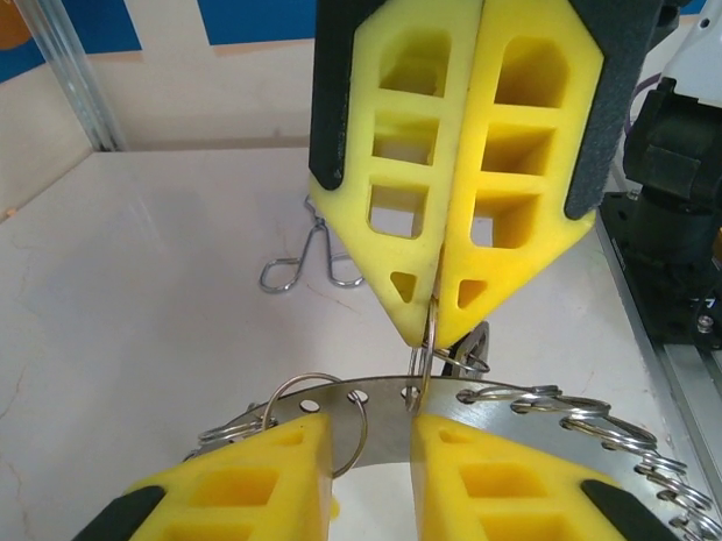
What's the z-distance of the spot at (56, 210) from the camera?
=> 59.2 centimetres
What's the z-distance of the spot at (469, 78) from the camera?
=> 7.1 centimetres
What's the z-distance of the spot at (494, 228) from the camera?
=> 9.3 centimetres
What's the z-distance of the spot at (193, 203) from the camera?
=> 56.8 centimetres
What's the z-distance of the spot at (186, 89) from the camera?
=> 70.9 centimetres
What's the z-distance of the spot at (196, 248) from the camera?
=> 49.3 centimetres
